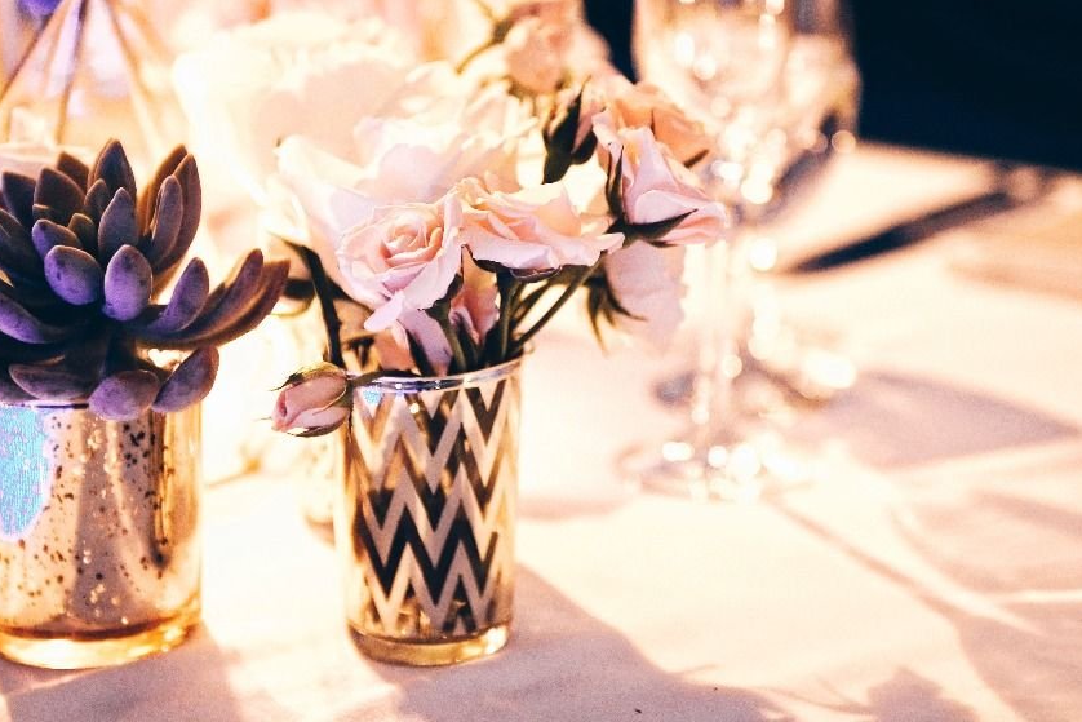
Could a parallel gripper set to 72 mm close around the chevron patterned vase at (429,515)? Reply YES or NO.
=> YES.
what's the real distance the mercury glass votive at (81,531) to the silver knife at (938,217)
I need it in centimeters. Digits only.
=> 56.4
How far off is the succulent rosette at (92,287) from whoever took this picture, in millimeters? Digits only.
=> 586
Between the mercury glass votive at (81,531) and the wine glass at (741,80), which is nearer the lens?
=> mercury glass votive
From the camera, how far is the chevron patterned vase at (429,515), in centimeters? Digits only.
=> 61.8
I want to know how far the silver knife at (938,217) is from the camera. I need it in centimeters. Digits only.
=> 107.8
